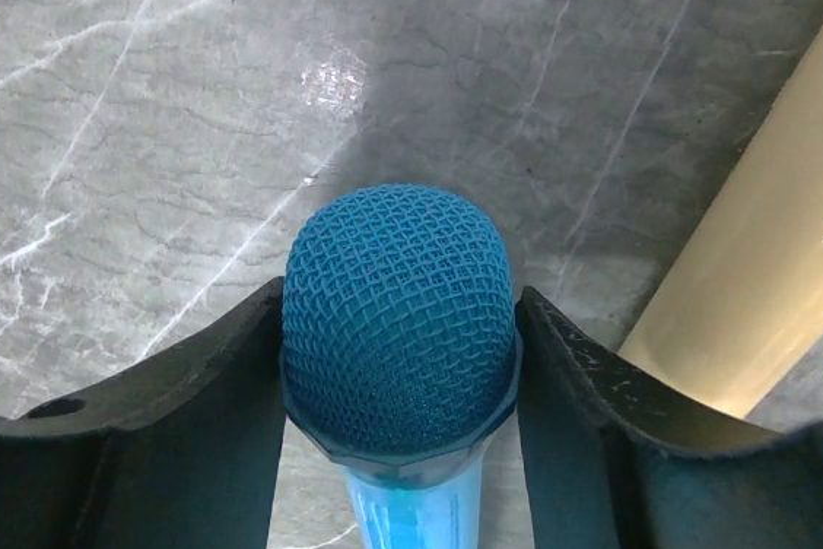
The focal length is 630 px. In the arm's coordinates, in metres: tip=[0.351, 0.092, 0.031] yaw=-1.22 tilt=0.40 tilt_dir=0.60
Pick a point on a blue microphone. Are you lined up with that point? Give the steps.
Blue microphone: pixel (399, 333)
Spot straight below the gripper: (408, 295)
Offset right in the image ≈ 0.003 m
Offset up in the image ≈ 0.015 m, after correcting for the viewing angle (in raw pixels, the point is below the landing spot)
Image right, in the arm's axes = (cos(yaw), sin(yaw)) = (cos(-1.22), sin(-1.22)) = (0.344, -0.939)
Image up, in the arm's axes = (-sin(yaw), cos(yaw)) = (0.939, 0.344)
Move = offset right × image right + offset up × image up = 0.003 × (0.344, -0.939) + 0.015 × (0.939, 0.344) = (0.015, 0.002) m
New position = tip + move = (0.351, 0.092) + (0.015, 0.002) = (0.366, 0.094) m
Length of the move = √(0.015² + 0.002²) = 0.015 m
Lined up (within 0.02 m)? 0.015 < 0.02, so yes
